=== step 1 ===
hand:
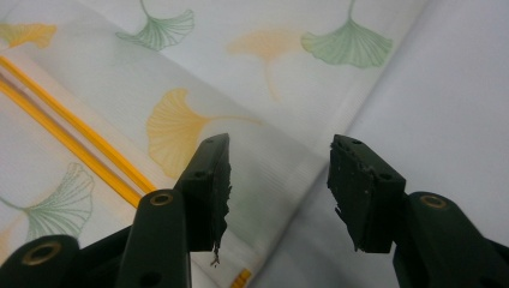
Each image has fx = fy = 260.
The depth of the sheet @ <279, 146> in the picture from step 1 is 0.145 m.
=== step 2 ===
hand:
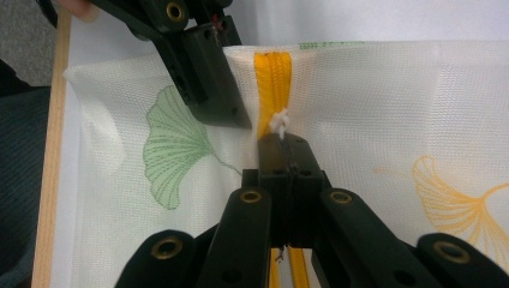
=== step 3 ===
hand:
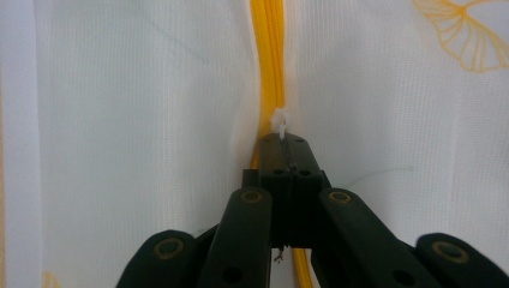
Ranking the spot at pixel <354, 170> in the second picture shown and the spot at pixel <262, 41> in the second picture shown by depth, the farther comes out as the spot at pixel <262, 41> in the second picture shown.
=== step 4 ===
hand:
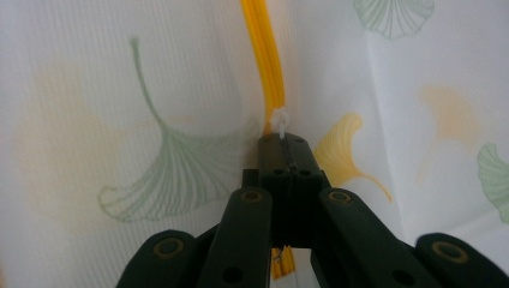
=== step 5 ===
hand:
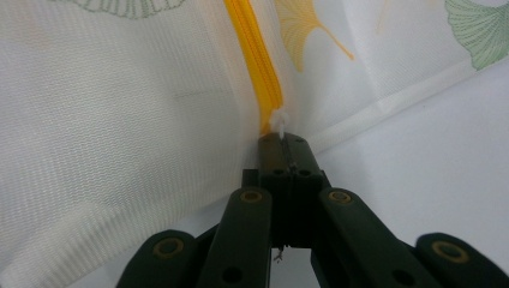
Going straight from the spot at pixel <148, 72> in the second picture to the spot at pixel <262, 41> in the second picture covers 0.062 m.
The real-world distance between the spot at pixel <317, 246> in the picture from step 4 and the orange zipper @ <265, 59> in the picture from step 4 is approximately 0.072 m.
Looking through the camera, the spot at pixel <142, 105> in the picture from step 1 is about 0.159 m away.
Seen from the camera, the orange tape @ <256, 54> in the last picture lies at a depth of 0.098 m.
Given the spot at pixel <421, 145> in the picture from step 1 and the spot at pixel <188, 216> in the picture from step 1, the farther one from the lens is the spot at pixel <421, 145> in the picture from step 1.
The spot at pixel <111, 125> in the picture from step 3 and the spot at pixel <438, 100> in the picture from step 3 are 0.164 m apart.
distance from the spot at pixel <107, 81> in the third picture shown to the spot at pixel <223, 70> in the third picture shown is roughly 0.060 m
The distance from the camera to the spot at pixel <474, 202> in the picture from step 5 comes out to 0.176 m.
